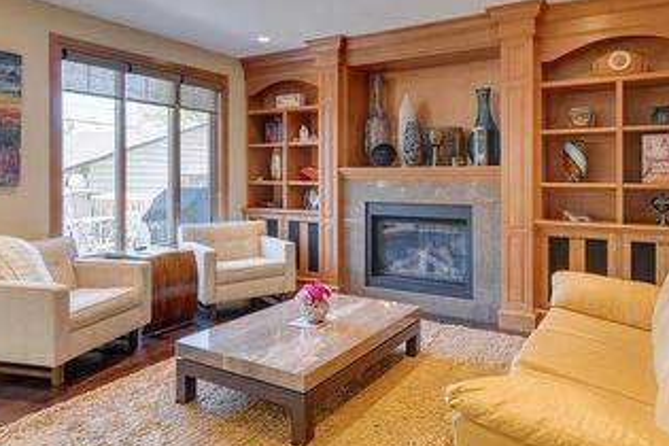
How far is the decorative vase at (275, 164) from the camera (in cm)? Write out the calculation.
Edge pixels: (275, 148), (275, 180)
Real size ≈ 35.6 cm
Apparent size = 180 − 148 = 32 px
Focal length ≈ 510 px
Distance = focal length × real size ÷ apparent size = 510 × 35.6 ÷ 32 = 567.4 cm
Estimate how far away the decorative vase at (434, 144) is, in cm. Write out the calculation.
Edge pixels: (435, 128), (435, 166)
Real size ≈ 35.9 cm
Apparent size = 166 − 128 = 38 px
Distance = focal length × real size ÷ apparent size = 510 × 35.9 ÷ 38 = 481.8 cm
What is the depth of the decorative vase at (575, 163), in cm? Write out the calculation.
Edge pixels: (570, 140), (583, 180)
Real size ≈ 33.6 cm
Apparent size = √((583 − 570)² + (180 − 140)²) = 42 px
Distance = focal length × real size ÷ apparent size = 510 × 33.6 ÷ 42 = 408.0 cm
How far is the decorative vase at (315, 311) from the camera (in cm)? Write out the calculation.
Edge pixels: (300, 310), (330, 310)
Real size ≈ 16.9 cm
Apparent size = 330 − 300 = 30 px
Distance = focal length × real size ÷ apparent size = 510 × 16.9 ÷ 30 = 287.3 cm
